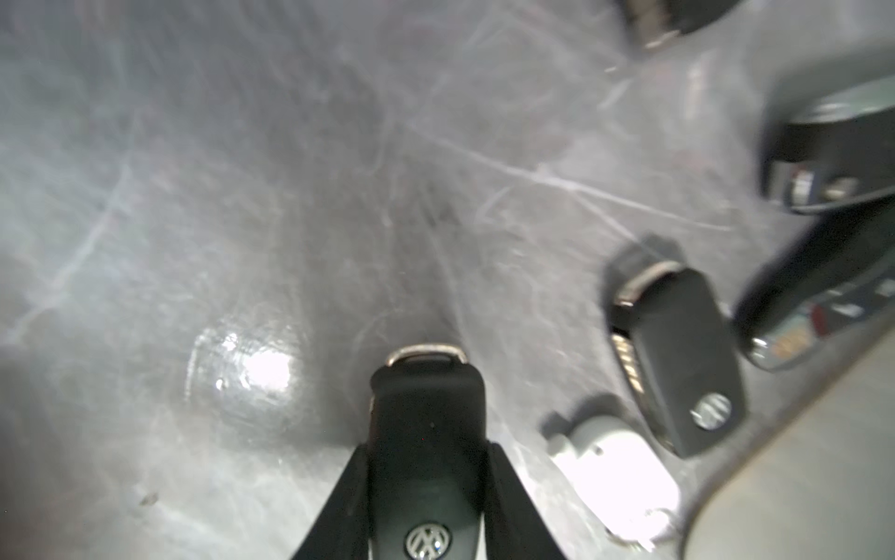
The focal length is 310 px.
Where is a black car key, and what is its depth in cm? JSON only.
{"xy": [672, 343], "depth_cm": 9.9}
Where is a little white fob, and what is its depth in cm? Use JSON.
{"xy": [613, 469], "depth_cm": 10.8}
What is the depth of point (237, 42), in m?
0.07
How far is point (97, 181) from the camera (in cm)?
7.4
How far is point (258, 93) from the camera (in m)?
0.08
